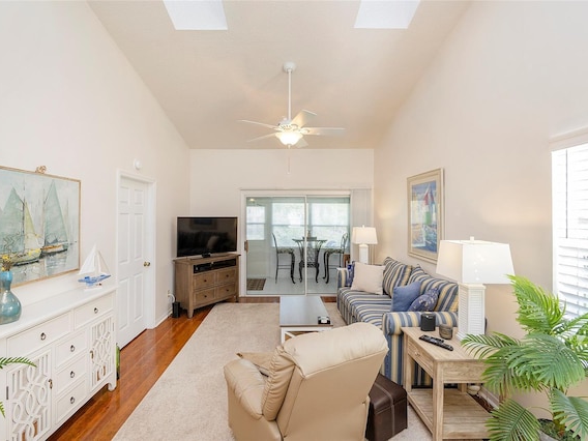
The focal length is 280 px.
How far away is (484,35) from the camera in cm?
260

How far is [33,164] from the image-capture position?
2.05 metres

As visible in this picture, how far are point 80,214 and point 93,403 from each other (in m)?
1.65

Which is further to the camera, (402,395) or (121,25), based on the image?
(121,25)

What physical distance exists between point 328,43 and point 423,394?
3.60 m

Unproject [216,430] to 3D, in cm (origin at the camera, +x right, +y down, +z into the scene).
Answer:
(-57, 155, 205)

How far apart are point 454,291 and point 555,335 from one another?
1262 mm

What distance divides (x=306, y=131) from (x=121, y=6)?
7.13 ft

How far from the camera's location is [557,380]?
1268mm

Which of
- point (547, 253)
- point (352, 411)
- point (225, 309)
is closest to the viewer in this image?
point (352, 411)

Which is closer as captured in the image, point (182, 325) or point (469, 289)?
point (469, 289)

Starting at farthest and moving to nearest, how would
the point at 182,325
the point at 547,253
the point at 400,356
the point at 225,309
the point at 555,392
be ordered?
1. the point at 225,309
2. the point at 182,325
3. the point at 400,356
4. the point at 547,253
5. the point at 555,392

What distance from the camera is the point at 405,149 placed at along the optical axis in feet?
14.0

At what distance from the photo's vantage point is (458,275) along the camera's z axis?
2.07 meters

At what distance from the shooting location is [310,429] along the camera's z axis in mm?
1556

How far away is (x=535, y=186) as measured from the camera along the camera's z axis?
83.5 inches

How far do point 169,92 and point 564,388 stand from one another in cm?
473

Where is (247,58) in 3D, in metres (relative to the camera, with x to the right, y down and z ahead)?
(-0.56, -1.93, 3.32)

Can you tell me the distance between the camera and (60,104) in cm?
230

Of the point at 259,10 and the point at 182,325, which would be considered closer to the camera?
the point at 259,10

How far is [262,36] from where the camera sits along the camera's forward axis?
305 cm

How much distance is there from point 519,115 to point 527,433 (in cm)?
214

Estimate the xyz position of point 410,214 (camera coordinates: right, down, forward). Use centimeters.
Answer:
(166, -8, 409)
